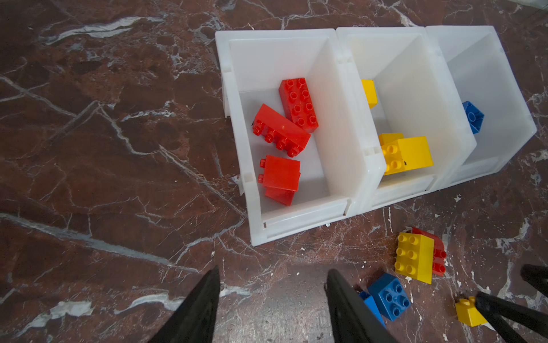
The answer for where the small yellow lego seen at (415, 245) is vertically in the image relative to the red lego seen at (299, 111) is down.
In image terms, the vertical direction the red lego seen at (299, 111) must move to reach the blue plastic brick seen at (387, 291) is down.
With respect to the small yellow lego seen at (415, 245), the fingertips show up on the left side of the frame.
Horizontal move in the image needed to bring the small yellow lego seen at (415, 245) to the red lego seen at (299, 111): left.
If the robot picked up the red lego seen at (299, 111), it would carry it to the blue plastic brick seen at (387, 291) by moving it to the right in the frame.
